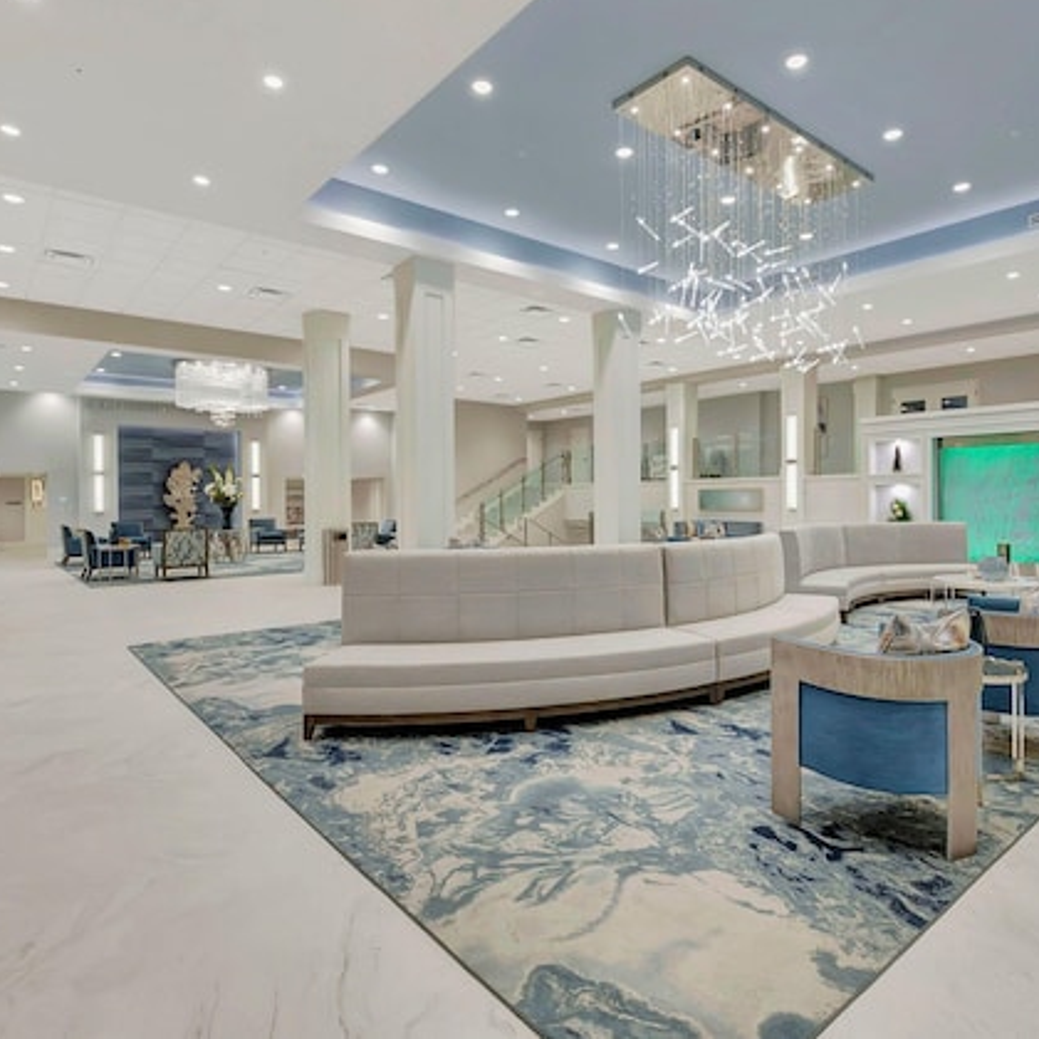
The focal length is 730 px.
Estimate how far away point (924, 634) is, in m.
2.809
